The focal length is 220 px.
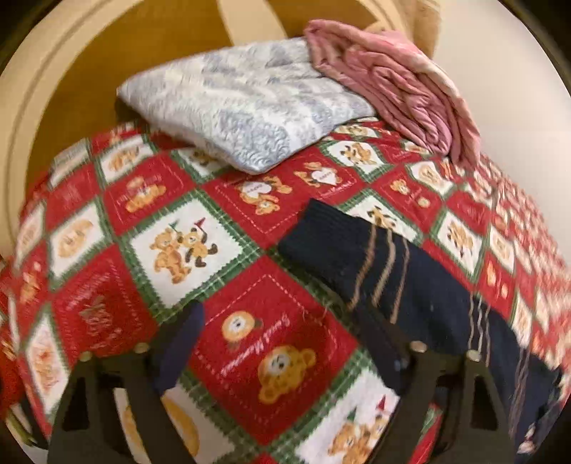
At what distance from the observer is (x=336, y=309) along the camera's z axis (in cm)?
14.2

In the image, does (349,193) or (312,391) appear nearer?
(312,391)

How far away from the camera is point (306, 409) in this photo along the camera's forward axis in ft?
0.332

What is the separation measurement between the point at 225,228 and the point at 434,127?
0.474 m

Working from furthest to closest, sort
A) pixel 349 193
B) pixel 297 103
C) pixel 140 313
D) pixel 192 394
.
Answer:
pixel 297 103
pixel 349 193
pixel 140 313
pixel 192 394

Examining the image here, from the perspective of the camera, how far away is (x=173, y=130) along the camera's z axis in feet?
0.667

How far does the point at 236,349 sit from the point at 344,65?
0.539m

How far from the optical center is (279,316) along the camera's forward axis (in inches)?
5.35

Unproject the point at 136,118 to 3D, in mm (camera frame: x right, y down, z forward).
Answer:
(-241, -211, 263)

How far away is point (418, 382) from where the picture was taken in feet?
0.162

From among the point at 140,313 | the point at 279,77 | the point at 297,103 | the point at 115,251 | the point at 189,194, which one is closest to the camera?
the point at 140,313

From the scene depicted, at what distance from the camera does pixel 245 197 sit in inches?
7.62

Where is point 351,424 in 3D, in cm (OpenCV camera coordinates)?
(4.5, 11.2, 9.5)

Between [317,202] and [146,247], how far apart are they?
0.496ft

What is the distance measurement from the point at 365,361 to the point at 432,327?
65mm

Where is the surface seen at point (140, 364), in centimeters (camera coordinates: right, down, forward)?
(-5.1, 4.4, 5.8)

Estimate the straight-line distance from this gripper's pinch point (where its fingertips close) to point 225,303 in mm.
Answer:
36

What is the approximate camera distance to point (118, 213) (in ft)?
0.544

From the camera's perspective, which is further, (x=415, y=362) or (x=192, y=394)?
(x=192, y=394)

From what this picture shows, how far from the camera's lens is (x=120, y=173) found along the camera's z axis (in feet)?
0.649

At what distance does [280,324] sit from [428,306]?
0.120m

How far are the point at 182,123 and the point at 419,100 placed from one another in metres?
0.443

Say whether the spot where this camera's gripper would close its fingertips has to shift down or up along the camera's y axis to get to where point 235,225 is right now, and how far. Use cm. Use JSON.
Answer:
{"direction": "up", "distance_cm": 4.9}

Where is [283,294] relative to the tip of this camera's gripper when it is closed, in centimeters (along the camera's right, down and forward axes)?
(0.3, 0.0, 1.4)

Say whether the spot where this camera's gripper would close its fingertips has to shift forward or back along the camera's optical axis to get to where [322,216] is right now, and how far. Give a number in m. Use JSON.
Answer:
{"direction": "forward", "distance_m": 0.053}

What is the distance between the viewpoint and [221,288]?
142mm

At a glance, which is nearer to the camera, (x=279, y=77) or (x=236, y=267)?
(x=236, y=267)
